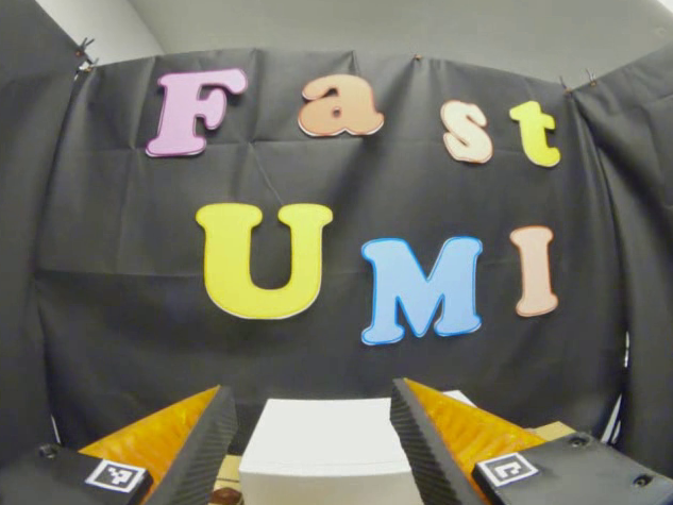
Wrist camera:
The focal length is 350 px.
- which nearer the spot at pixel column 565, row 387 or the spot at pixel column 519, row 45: spot at pixel column 565, row 387
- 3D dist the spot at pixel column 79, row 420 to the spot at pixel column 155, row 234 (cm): 65.8
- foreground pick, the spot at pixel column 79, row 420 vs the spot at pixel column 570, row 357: spot at pixel column 79, row 420
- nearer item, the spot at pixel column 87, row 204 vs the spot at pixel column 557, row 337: spot at pixel column 87, row 204
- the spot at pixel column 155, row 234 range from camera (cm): 77.7
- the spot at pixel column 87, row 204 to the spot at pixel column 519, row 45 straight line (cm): 296.3
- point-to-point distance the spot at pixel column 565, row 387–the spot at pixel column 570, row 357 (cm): 11.6
